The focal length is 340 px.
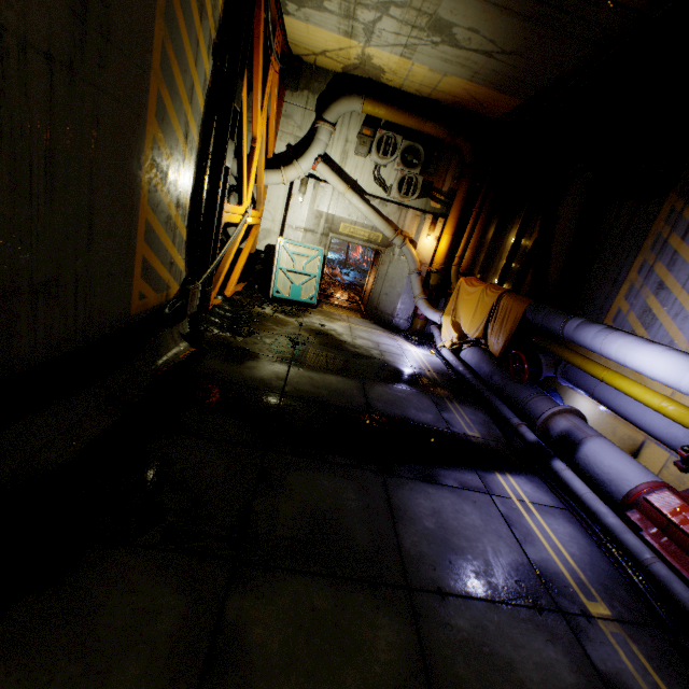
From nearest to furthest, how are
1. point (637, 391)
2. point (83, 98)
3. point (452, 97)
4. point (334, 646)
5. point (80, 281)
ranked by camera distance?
1. point (334, 646)
2. point (83, 98)
3. point (80, 281)
4. point (637, 391)
5. point (452, 97)

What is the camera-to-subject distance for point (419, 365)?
9.15 meters

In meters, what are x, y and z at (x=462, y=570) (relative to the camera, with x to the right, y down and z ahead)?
(1.14, 2.18, 3.33)

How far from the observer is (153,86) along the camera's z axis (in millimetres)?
3832

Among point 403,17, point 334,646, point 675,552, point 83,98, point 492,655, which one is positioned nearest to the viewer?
point 334,646

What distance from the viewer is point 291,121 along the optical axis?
1090 centimetres

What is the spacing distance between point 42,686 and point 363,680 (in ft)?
6.07

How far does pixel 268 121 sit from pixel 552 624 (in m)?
13.0

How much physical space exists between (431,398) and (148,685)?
6.04 m

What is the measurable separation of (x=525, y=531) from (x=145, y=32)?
6.83 metres

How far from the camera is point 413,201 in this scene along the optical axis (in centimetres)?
1181

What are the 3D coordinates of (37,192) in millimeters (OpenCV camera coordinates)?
(-2389, -1184, 2678)

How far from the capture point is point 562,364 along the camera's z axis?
22.6 ft

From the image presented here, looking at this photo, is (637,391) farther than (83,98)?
Yes

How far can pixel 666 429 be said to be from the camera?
4762 mm

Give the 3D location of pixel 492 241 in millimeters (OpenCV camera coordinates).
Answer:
(5307, -3686, 12352)

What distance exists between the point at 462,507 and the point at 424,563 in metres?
1.14

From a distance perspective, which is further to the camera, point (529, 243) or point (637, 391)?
point (529, 243)

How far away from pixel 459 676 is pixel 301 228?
11232 mm

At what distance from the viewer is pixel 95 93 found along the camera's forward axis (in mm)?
3020

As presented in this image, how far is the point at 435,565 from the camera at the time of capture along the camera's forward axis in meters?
3.29

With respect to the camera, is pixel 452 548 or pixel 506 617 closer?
pixel 506 617

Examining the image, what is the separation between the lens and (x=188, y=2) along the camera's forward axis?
412 centimetres
